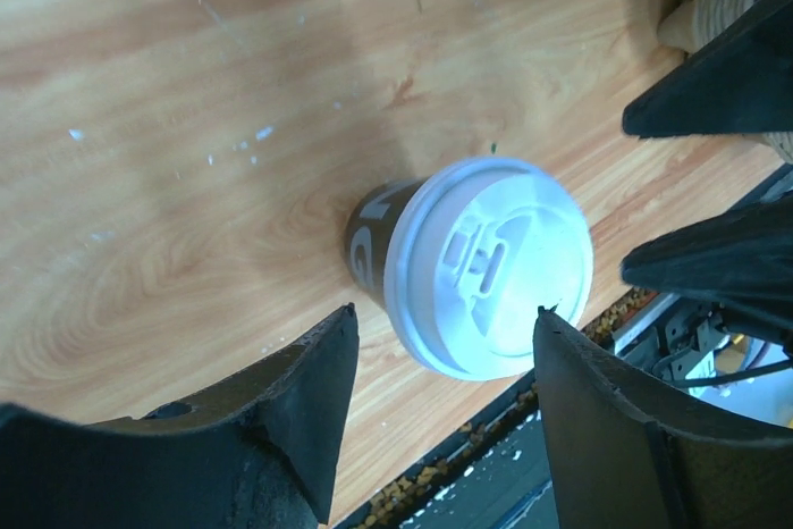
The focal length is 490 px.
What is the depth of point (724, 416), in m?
0.075
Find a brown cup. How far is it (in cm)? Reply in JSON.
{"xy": [372, 219], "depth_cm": 22.0}
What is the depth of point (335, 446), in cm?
11.9
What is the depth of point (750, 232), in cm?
11.7
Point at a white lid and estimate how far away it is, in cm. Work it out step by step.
Position in the image: (489, 248)
Edges: (406, 347), (563, 189)
Size in the image = √((563 - 406)² + (347 - 189)²) = 223 px
Physical size ≈ 8.4 cm
Distance from the camera = focal length · physical size / size in the image = 490 · 8.4 / 223 = 18.5 cm
